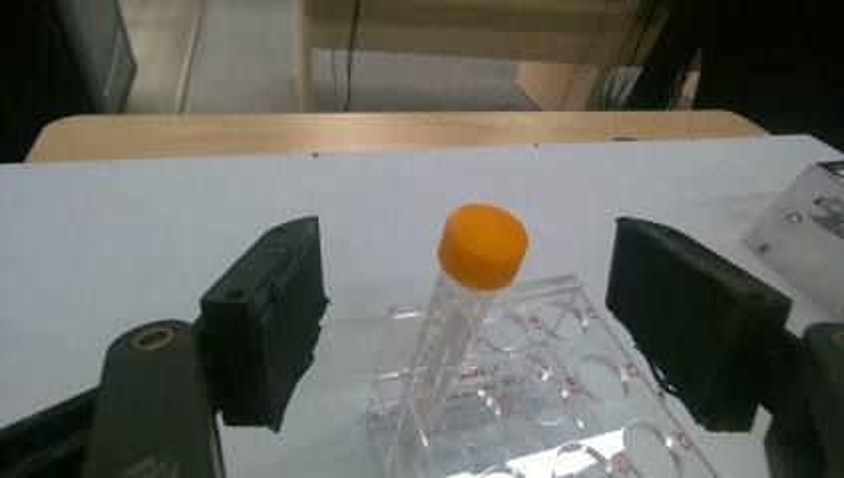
**Judging by the image, how wide do you think the orange cap @ (484, 236) is? Use a full sentence.**
A gripper closing on the orange cap @ (484, 236) needs an opening of about 1.9 cm.

**So how far away from us is the orange cap @ (484, 236) in this picture? Use a full sentence.**
In this image, the depth of the orange cap @ (484, 236) is roughly 10.4 cm.

